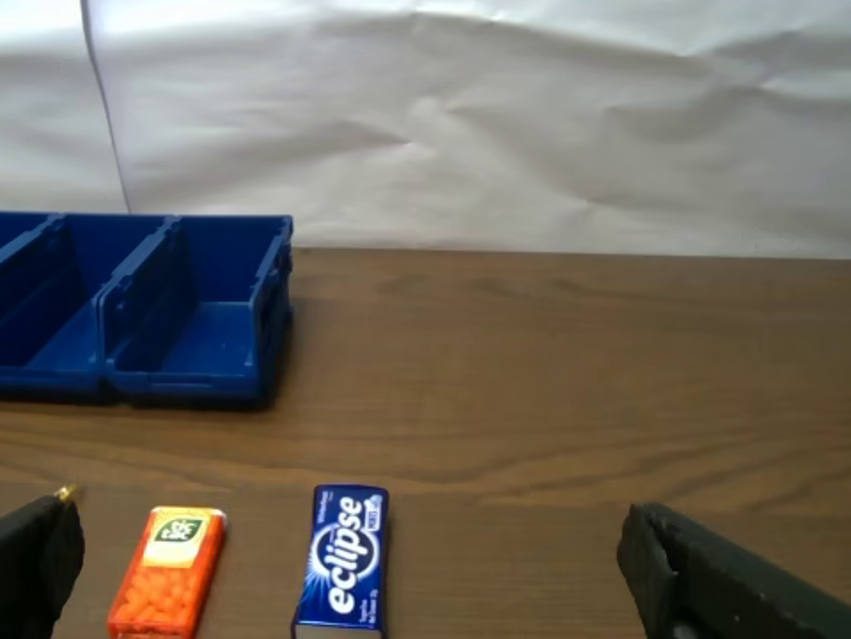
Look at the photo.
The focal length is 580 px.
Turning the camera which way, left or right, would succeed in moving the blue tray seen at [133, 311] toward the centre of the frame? left
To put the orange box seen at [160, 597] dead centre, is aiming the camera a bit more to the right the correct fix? no
